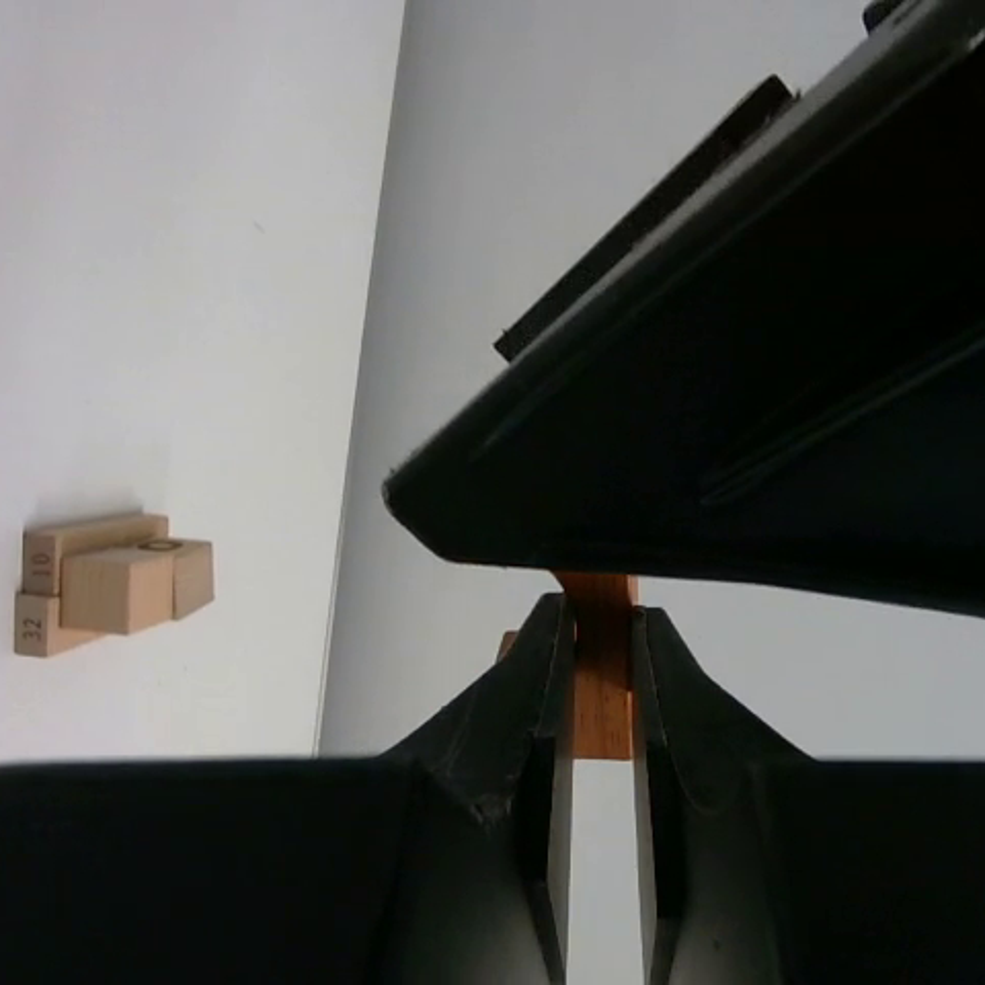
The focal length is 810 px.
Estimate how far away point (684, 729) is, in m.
0.086
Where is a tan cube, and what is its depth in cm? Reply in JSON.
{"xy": [120, 585], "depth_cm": 32.1}
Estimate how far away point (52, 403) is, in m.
0.327
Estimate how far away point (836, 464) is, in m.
0.081
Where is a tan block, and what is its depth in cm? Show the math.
Pixel: (37, 635)
Endpoints: (57, 598), (57, 653)
Size in pixels = 653 - 598 = 55 px
True size: about 2.3 cm
Depth = focal length * true size / size in pixels = 810 * 2.3 / 55 = 33.9 cm
